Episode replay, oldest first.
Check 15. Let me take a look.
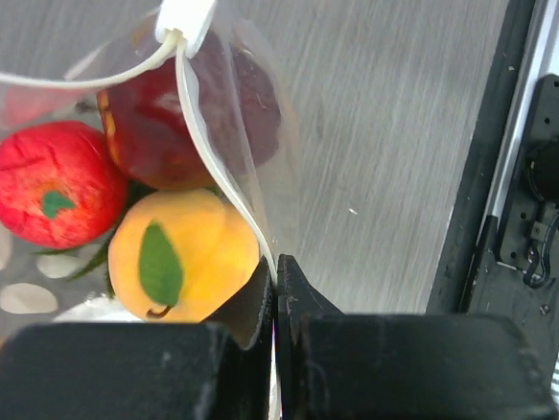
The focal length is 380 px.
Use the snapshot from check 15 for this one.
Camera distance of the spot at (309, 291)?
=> 4.1in
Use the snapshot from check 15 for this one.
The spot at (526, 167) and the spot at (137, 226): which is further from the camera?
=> the spot at (526, 167)
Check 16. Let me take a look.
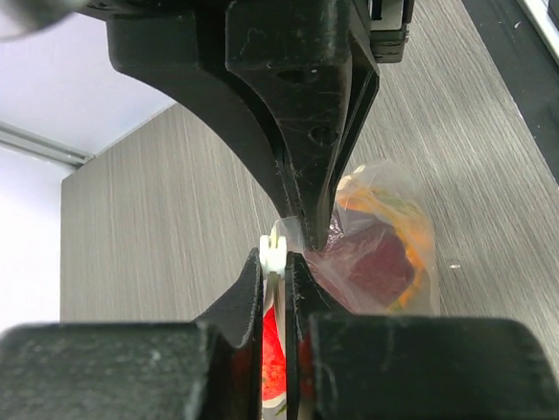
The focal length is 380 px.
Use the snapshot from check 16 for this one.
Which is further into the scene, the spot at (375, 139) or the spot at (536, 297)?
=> the spot at (375, 139)
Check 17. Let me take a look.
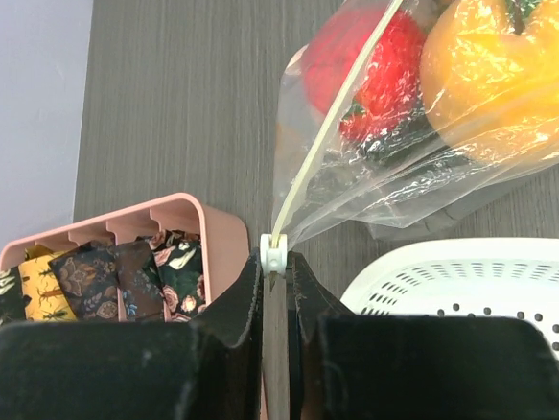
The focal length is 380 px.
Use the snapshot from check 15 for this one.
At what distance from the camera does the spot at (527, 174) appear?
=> 14.2in
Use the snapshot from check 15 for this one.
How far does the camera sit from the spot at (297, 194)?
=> 13.3in
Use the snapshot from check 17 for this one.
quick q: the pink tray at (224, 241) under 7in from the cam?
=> no
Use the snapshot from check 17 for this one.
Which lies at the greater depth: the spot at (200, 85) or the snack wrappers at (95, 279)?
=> the spot at (200, 85)
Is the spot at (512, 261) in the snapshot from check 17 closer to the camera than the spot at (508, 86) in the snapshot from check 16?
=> yes
